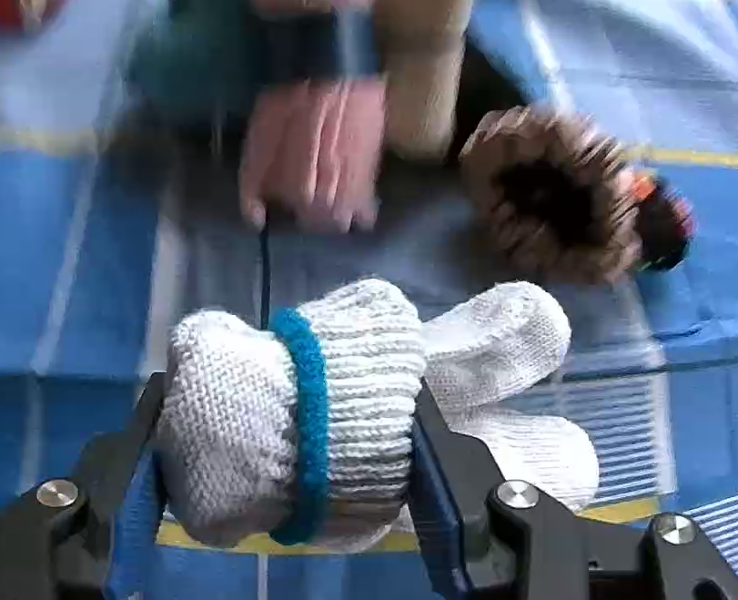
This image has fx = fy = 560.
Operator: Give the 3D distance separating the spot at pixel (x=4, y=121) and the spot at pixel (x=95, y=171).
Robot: approximately 2.6 in
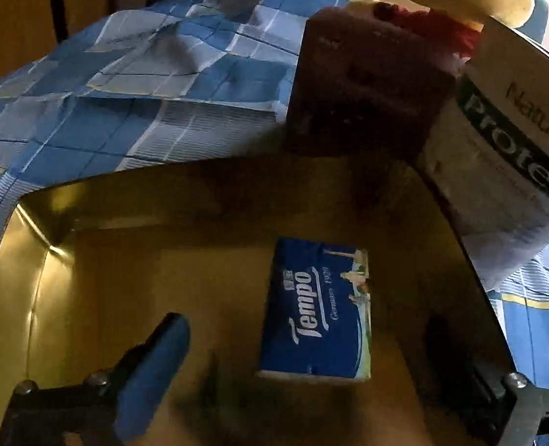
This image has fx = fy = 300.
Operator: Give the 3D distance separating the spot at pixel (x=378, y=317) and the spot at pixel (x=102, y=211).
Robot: approximately 7.7 in
